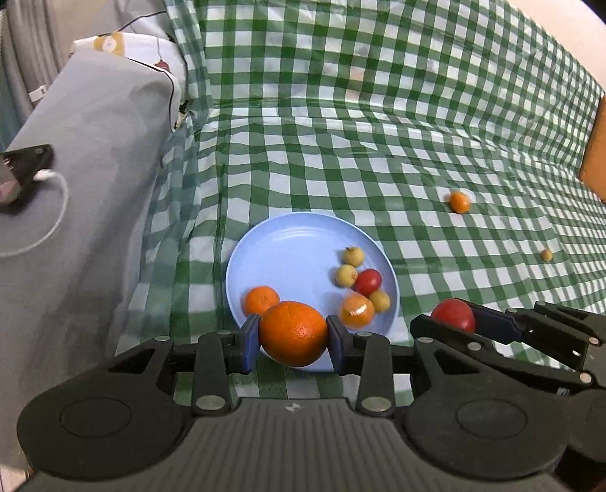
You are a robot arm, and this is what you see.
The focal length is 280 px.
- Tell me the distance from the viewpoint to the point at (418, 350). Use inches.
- 3.4 in, roughly.
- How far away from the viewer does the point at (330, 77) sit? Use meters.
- The depth is 0.509 m.
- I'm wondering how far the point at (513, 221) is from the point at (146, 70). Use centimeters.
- Close to 71.7 cm.
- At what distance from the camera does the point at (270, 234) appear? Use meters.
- Around 0.340 m.
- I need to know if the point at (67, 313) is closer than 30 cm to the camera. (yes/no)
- Yes
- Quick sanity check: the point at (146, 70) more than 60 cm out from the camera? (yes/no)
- No
